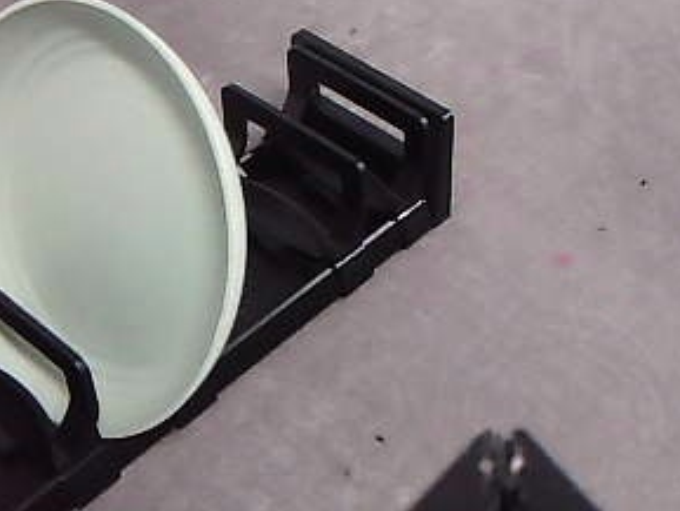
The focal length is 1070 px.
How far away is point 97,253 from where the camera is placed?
0.531 metres

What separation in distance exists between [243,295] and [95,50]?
148 mm

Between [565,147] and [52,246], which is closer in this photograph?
[52,246]

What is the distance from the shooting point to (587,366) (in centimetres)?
55.3

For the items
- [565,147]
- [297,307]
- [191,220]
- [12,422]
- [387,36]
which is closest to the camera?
[191,220]

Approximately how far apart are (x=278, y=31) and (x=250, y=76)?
55 millimetres

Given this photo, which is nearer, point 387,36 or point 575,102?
point 575,102

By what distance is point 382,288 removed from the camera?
0.602 m

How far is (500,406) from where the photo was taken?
21.26 inches

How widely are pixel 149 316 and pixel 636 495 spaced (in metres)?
0.245

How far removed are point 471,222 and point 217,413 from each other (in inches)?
7.47

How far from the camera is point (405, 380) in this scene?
1.823 ft

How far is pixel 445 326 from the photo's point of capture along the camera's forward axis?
0.580 meters

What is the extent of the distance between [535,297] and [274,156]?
0.176 meters

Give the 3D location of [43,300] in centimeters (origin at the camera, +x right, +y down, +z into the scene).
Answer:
(-14.2, 2.2, 55.1)

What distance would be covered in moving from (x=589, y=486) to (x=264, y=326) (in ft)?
0.604

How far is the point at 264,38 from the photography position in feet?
2.526

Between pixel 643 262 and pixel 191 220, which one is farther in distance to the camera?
pixel 643 262

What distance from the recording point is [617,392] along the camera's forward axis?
541 mm

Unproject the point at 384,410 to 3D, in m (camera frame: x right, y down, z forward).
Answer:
(0.023, 0.079, 0.543)

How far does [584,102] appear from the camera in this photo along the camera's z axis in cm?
71.1

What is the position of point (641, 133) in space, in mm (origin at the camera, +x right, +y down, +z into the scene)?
(198, -81, 687)

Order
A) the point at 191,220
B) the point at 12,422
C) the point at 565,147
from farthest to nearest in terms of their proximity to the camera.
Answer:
the point at 565,147 > the point at 12,422 > the point at 191,220
